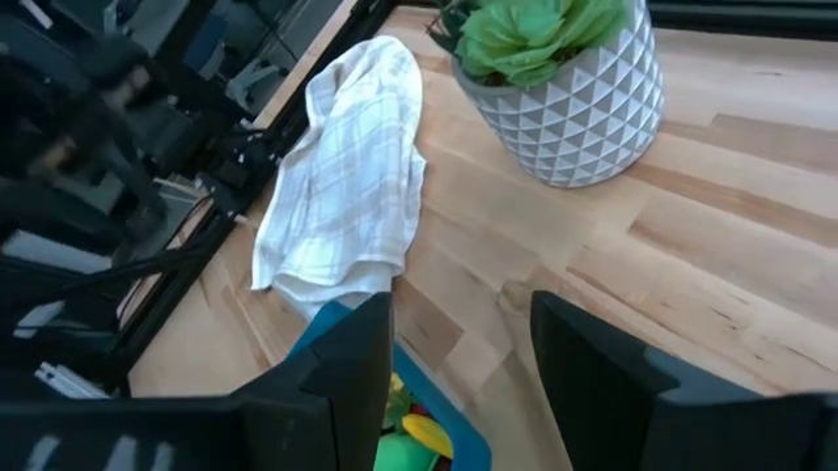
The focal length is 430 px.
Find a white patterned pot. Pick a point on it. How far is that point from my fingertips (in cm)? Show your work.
Where the fingertips would meet: pixel (468, 308), depth ~ 10.9 cm
White patterned pot: pixel (574, 123), depth ~ 28.4 cm
Ahead = object depth - fingertip depth = 28.4 - 10.9 = 17.5 cm
Right of the fingertips ~ 8.8 cm
Down from the fingertips ~ -9.4 cm
Straight-line distance = sqrt(ahead**2 + right**2 + down**2) = sqrt(17.5**2 + 8.8**2 + (-9.4)**2) = 21.7 cm
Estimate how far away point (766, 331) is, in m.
0.247
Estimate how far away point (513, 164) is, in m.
0.404
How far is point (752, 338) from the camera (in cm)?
24.9
